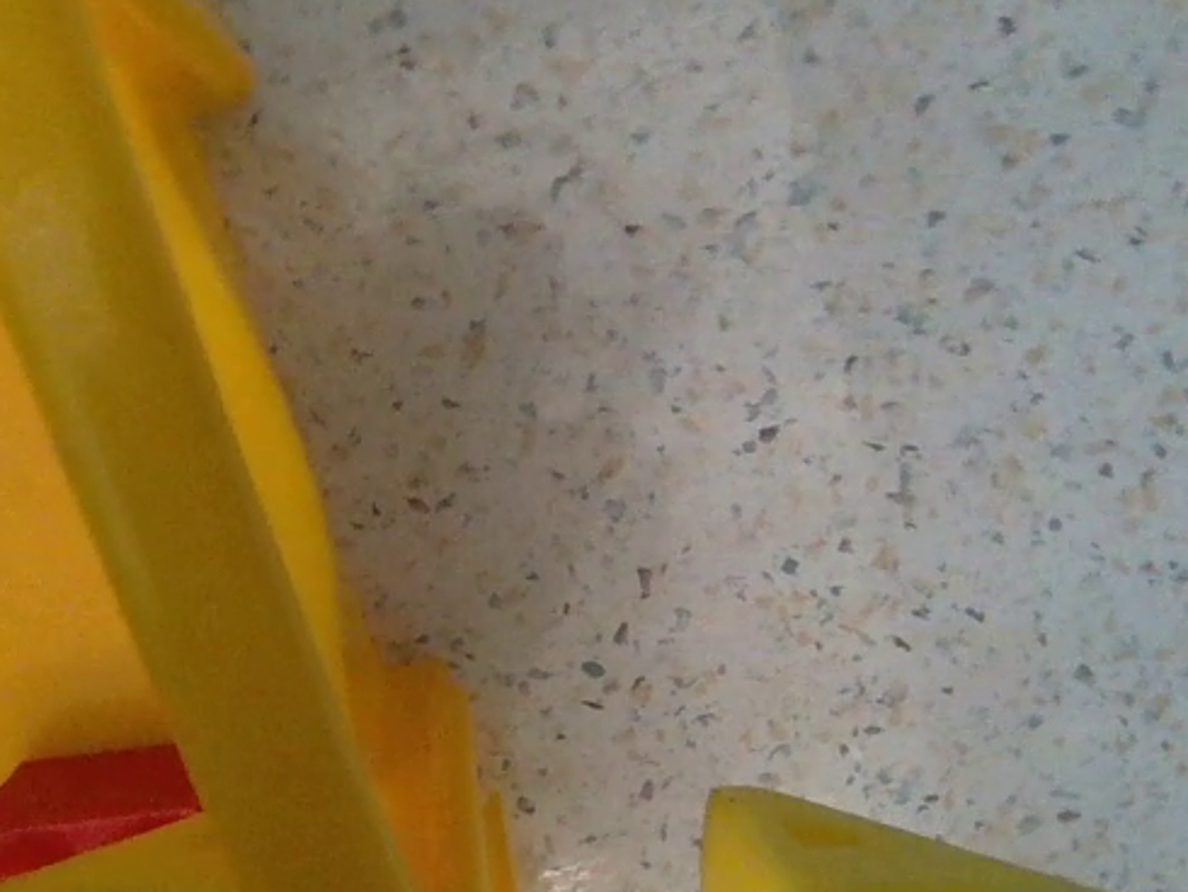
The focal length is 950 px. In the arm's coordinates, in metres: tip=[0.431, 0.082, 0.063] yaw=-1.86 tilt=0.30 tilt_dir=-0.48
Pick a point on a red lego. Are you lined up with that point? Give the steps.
Red lego: pixel (76, 808)
Spot straight below the gripper: (495, 661)
Offset right in the picture ≈ -0.057 m
Offset up in the picture ≈ -0.013 m
Picture right, in the arm's axes = (cos(yaw), sin(yaw)) = (cos(-1.86), sin(-1.86)) = (-0.285, -0.958)
Picture up, in the arm's axes = (-sin(yaw), cos(yaw)) = (0.958, -0.285)
Move = offset right * picture right + offset up * picture up = -0.057 * (-0.285, -0.958) + (-0.013) * (0.958, -0.285) = (0.004, 0.058) m
Goal = tip + move = (0.431, 0.082) + (0.004, 0.058) = (0.435, 0.140) m
Distance to move = sqrt(0.004^2 + 0.058^2) = 0.058 m
Lined up (within 0.02 m)? 0.058 >= 0.02, so no
